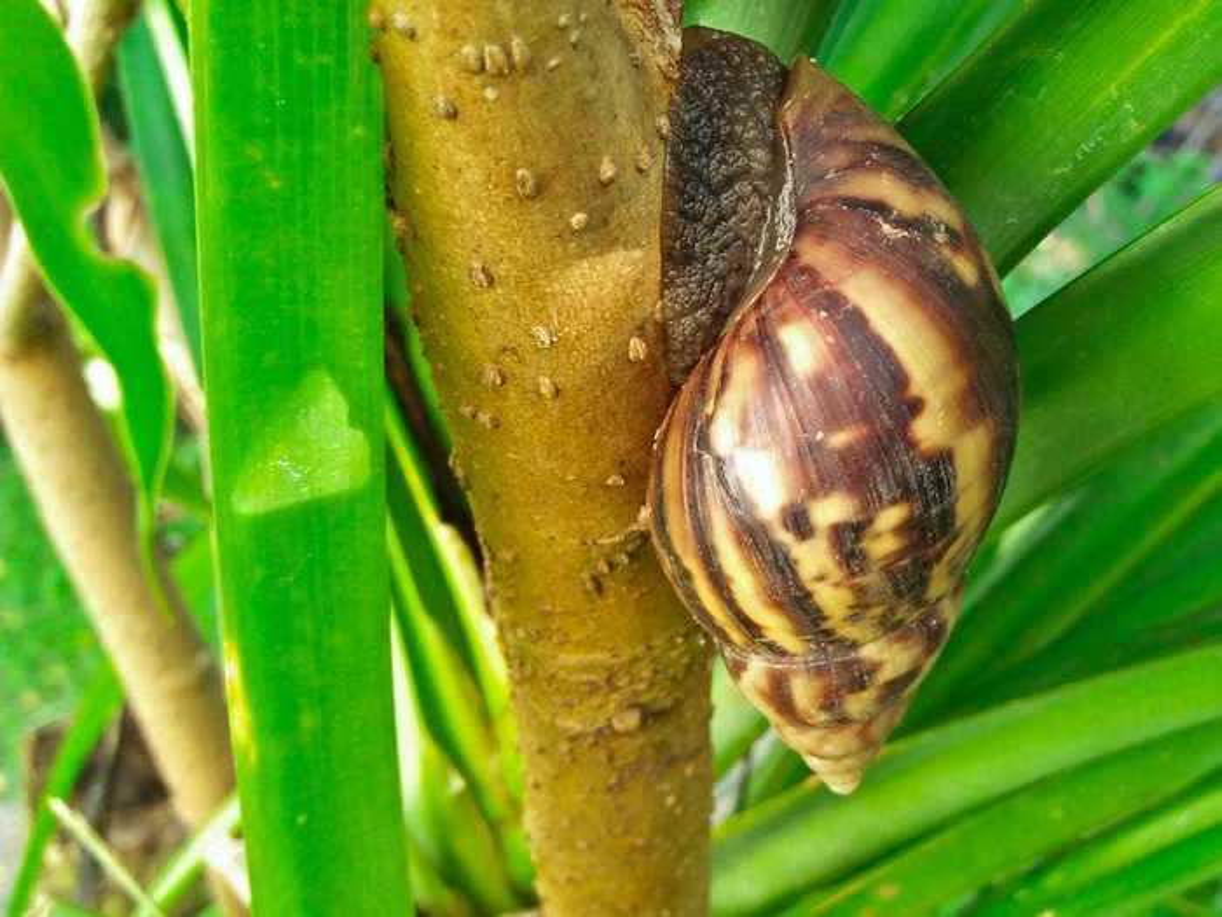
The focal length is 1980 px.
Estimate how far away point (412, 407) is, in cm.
25.8
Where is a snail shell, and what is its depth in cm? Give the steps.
Pixel: (823, 397)
Endpoints: (796, 62), (854, 785)
Apparent size = √((854 - 796)² + (785 - 62)²) = 725 px
Actual size ≈ 7.7 cm
Distance from the camera = focal length · actual size / apparent size = 1980 · 7.7 / 725 = 21.0 cm
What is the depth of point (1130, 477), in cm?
29.2
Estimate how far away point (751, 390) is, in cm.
20.8
